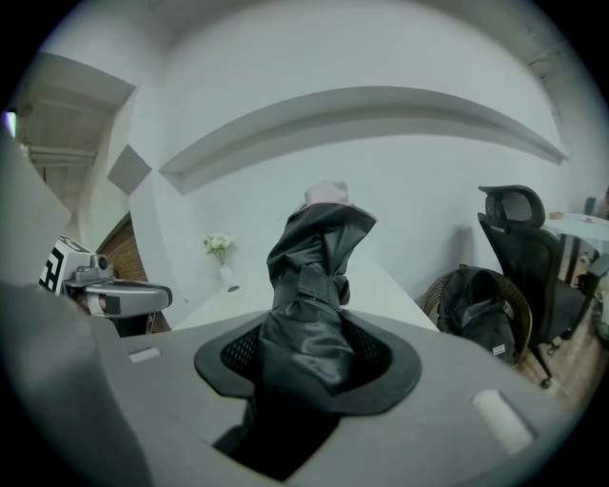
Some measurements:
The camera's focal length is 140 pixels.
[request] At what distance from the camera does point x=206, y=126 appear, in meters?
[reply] 0.443 m.
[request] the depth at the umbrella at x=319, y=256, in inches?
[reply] 4.1 in.
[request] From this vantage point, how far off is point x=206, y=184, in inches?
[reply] 25.9 in.
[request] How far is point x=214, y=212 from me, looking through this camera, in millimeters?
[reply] 684 mm.
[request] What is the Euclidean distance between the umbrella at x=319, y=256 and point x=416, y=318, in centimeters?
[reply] 34.4 cm.
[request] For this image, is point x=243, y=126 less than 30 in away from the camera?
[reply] Yes.
